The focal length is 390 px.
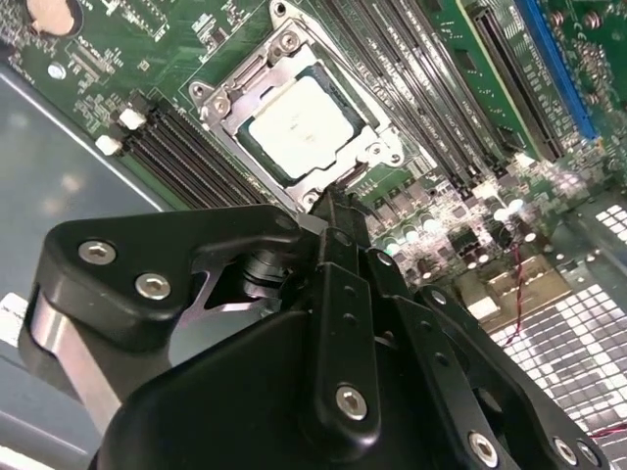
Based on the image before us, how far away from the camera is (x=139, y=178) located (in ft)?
0.722

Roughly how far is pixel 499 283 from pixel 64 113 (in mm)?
267

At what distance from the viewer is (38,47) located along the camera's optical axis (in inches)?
7.28

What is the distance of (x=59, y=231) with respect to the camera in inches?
2.78

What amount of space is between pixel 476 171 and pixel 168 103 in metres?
0.166

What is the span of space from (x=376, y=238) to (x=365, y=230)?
0.335 feet

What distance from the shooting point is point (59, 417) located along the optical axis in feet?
0.390

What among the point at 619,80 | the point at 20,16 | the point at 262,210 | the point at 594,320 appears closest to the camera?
the point at 262,210

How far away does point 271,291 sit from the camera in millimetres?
110

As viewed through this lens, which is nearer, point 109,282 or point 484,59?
point 109,282

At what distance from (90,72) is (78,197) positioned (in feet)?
0.216

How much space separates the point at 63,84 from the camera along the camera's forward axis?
19.4 cm

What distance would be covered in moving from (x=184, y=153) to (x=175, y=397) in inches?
6.85

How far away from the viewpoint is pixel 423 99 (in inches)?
7.68

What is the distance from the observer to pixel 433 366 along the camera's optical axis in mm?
78

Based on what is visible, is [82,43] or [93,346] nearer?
[93,346]

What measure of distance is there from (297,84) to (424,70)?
6.2 cm

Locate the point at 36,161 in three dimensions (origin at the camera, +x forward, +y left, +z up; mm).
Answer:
(205, 147, 39)

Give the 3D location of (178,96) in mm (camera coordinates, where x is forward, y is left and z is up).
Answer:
(197, 68, 70)

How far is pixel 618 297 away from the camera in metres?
0.199

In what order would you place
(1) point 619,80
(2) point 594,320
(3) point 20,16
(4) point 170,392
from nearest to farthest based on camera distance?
1. (4) point 170,392
2. (1) point 619,80
3. (3) point 20,16
4. (2) point 594,320

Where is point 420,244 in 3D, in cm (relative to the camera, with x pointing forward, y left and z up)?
(24.4, -6.8, -0.7)

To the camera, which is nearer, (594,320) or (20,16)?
(20,16)
